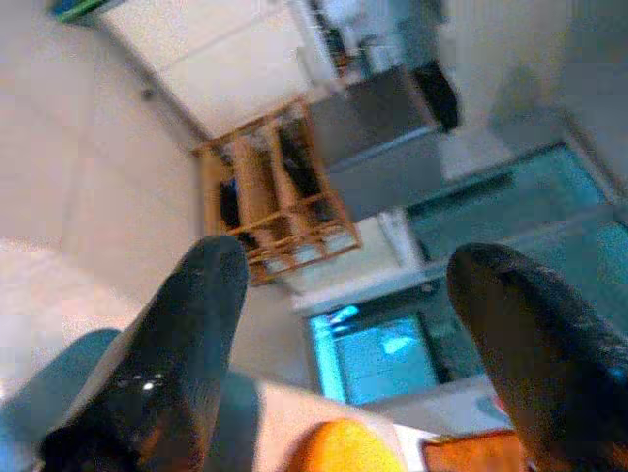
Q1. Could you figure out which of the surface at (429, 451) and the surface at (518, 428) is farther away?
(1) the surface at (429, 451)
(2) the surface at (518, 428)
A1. (1)

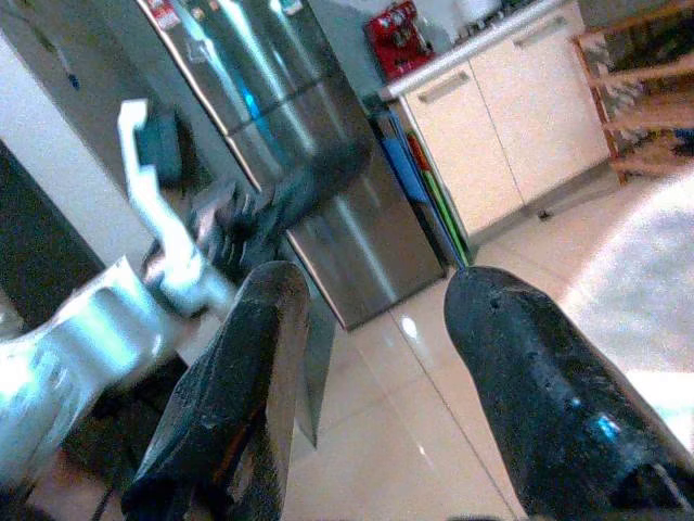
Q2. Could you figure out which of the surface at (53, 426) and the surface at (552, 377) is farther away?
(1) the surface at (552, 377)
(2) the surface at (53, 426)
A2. (2)

